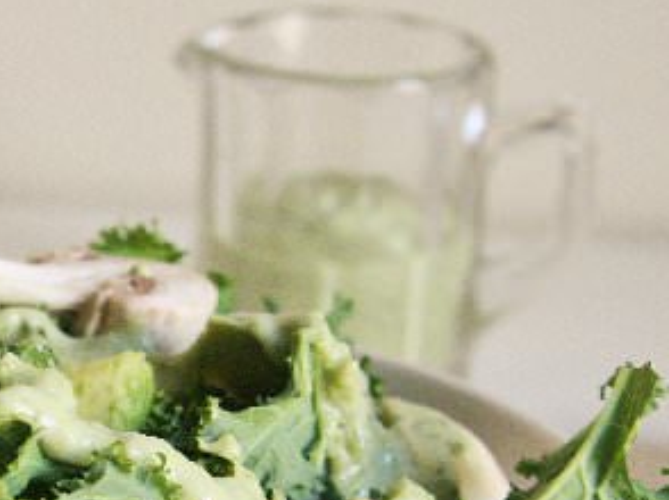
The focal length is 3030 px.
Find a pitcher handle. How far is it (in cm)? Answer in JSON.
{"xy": [563, 201], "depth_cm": 80.6}
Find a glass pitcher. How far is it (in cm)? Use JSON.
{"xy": [360, 171], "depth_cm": 78.8}
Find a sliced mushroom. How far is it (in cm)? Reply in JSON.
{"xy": [92, 292], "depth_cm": 56.8}
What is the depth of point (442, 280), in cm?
77.9
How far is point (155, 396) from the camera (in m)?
0.54
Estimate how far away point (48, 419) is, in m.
0.51
